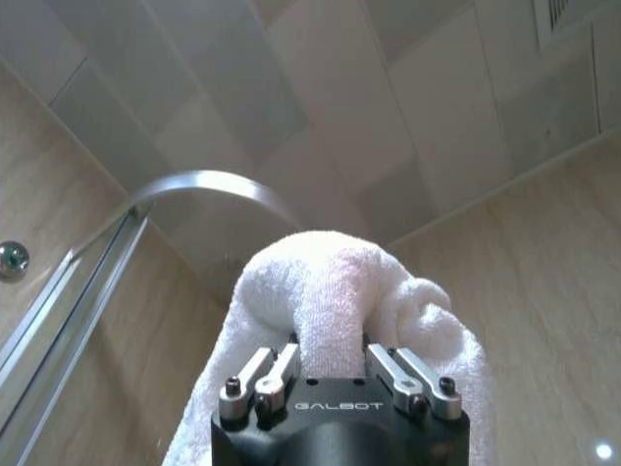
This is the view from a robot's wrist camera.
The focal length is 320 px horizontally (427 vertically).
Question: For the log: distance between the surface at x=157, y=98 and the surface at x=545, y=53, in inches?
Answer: 56.5 in

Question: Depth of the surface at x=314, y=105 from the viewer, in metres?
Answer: 1.244 m

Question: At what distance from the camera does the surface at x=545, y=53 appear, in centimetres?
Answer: 109.4 cm

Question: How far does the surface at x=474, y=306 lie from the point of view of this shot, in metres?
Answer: 1.174 m

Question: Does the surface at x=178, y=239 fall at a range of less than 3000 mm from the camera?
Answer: Yes

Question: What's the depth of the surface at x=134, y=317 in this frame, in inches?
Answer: 52.8 in

